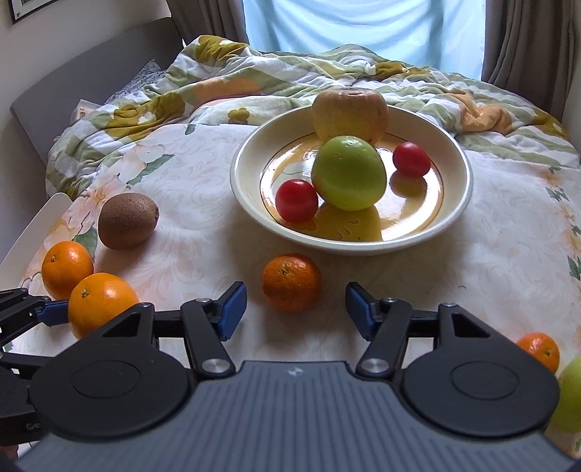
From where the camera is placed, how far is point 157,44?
1.15 m

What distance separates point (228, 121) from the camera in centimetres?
69.5

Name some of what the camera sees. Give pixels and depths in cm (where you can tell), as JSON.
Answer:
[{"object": "small mandarin", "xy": [291, 282], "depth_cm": 14.7}, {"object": "green fruit", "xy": [570, 396]}, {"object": "cream oval bowl", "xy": [461, 203], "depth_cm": 15.5}, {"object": "green apple", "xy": [349, 173], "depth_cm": 17.2}, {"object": "yellowish apple", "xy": [350, 114], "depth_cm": 20.7}]

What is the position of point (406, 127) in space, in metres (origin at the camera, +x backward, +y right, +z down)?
(-0.248, 0.115, -0.098)

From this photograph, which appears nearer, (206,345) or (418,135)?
(206,345)

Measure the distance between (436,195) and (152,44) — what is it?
1.62 metres

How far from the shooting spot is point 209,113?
718 millimetres

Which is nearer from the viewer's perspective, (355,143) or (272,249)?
(355,143)

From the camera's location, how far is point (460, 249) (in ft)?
0.56

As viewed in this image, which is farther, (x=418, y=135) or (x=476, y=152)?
(x=476, y=152)

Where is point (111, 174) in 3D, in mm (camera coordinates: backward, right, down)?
(-309, -252, -68)

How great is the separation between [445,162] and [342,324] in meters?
0.17

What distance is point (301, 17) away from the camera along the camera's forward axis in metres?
1.16

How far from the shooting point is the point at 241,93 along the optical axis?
810 mm

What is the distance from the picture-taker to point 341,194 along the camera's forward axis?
6.95 inches

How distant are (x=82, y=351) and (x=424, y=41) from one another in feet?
4.98

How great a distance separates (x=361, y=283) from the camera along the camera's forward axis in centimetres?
16.7

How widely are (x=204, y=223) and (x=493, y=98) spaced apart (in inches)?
41.31
